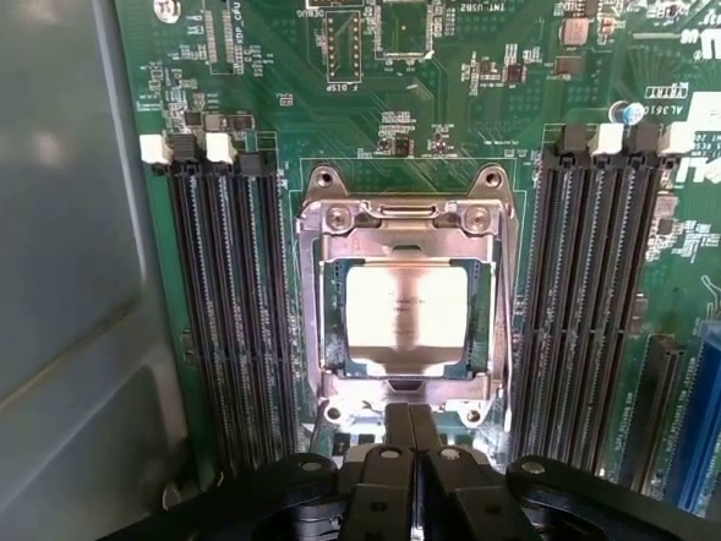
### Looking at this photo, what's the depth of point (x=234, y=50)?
About 15.2 centimeters from the camera.

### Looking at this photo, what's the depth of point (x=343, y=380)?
About 18.2 centimeters from the camera.

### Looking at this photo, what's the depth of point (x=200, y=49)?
About 15.2 centimeters from the camera.

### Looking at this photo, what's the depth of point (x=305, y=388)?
About 19.2 centimeters from the camera.

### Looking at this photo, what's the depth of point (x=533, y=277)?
About 16.7 centimeters from the camera.

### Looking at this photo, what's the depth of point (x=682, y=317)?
About 17.2 centimeters from the camera.

